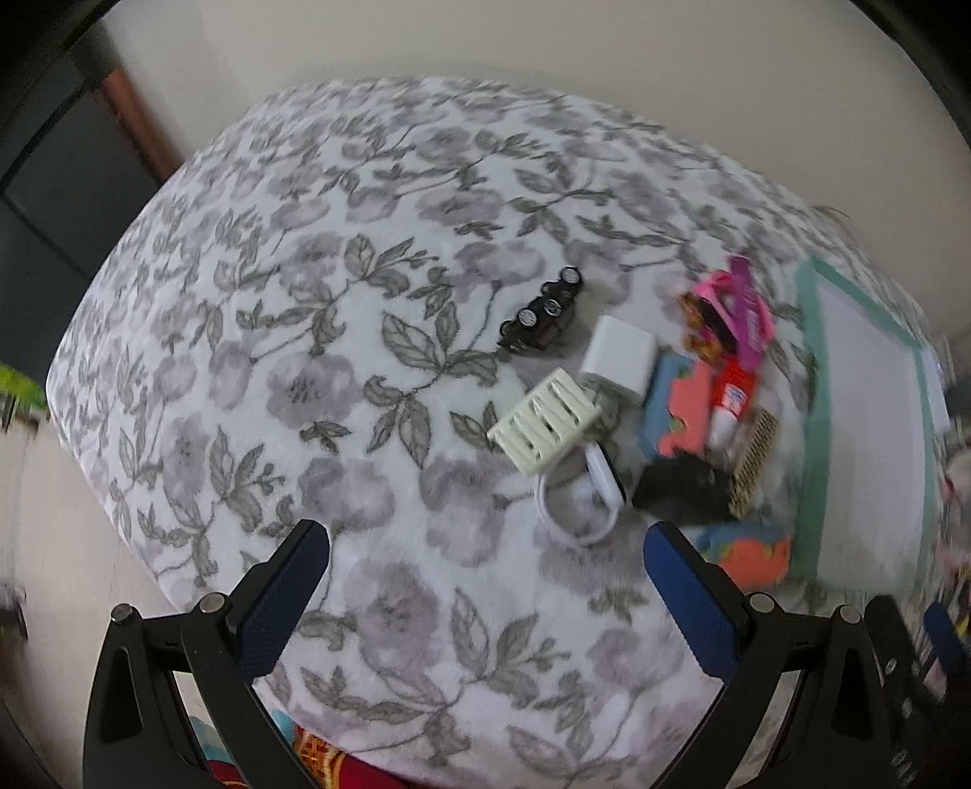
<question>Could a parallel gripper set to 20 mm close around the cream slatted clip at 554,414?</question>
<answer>no</answer>
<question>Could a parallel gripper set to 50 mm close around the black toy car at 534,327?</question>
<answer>yes</answer>
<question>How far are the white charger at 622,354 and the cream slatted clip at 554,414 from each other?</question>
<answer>About 66 mm.</answer>
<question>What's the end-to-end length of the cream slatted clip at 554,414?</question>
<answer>Maybe 49 mm.</answer>
